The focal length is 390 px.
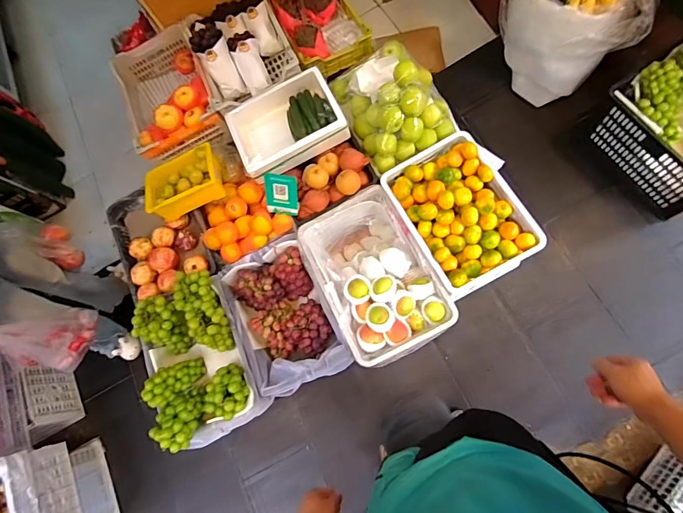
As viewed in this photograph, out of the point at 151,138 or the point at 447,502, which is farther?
the point at 151,138

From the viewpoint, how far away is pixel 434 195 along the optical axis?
1333 millimetres

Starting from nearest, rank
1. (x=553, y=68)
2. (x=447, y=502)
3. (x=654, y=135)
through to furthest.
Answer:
(x=447, y=502) → (x=654, y=135) → (x=553, y=68)

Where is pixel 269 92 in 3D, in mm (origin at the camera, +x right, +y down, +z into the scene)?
(-275, -624, 1472)

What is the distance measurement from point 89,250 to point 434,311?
75.25 inches

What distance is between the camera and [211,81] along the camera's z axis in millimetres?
1583

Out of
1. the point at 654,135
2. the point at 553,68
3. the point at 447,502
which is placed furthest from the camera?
the point at 553,68

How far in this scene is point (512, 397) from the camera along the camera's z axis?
1.425m

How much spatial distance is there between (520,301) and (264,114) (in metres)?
1.228

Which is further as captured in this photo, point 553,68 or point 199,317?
point 553,68

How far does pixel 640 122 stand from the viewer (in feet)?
4.263

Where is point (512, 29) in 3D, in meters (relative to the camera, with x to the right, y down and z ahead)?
(0.699, -0.926, 1.576)

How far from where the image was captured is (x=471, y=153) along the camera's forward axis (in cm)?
132.7

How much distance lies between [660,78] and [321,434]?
1762 mm

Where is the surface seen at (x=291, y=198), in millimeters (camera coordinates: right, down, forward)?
(-179, -210, 1390)

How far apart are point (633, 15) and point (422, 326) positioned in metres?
1.296

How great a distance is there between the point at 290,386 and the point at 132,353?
2.827 feet

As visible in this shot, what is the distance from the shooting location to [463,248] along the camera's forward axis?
128.0 cm

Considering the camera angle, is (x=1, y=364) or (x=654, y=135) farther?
(x=1, y=364)

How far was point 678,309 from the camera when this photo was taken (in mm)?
1470

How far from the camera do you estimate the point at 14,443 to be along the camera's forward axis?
1486 mm

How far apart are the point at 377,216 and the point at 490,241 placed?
1.458 ft

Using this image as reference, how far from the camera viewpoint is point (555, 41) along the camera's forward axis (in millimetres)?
1428
